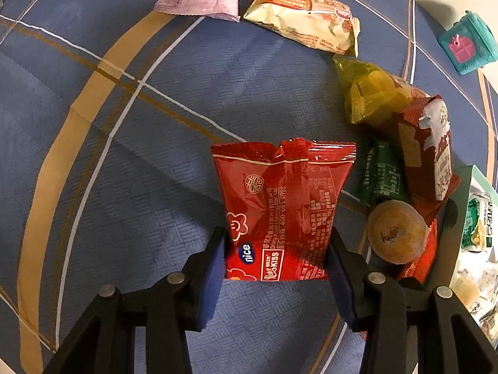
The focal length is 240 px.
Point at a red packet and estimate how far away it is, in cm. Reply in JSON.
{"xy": [279, 193], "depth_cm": 10.1}
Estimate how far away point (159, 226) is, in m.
0.126
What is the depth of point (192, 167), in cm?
13.8
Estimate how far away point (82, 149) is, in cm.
11.7
